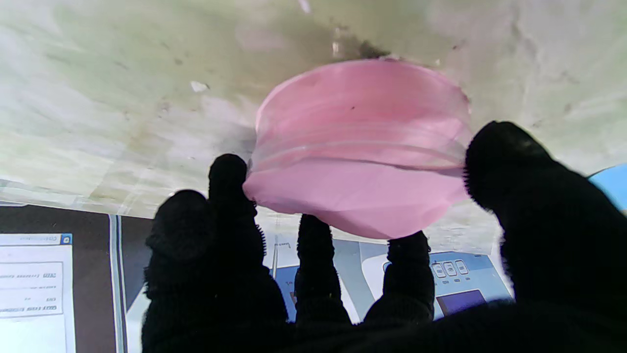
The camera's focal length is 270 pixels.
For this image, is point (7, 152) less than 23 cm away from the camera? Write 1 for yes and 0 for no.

1

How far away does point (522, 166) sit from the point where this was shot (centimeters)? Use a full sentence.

Point (522, 166) sits 6.5 cm from the camera.

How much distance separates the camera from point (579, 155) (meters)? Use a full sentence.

The z-distance from the camera to point (579, 155) is 0.133 m.

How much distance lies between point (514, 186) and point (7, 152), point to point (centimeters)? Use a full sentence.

The distance separating point (514, 186) and point (7, 152) is roughly 23.5 cm.

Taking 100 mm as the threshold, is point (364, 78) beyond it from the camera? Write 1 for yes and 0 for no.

0

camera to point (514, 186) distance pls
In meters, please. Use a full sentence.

Relative to the camera, point (514, 186) sits at a depth of 0.063 m.

